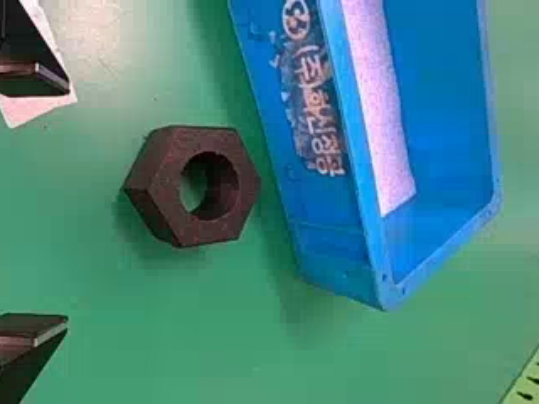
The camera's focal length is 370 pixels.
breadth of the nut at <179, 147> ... 10.1 cm
